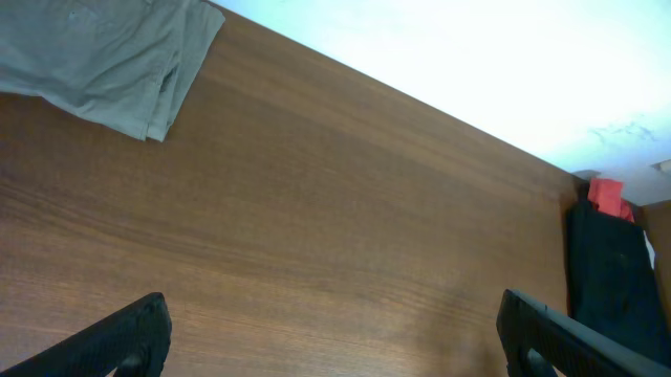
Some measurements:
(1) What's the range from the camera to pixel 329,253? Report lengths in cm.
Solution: 51.7
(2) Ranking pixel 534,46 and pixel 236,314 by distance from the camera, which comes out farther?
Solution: pixel 534,46
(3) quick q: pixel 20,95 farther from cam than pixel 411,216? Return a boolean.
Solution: false
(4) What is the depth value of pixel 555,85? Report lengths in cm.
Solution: 62.5
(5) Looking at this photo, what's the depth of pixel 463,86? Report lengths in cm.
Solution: 66.0
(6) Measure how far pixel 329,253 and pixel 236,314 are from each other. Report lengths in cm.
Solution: 15.7
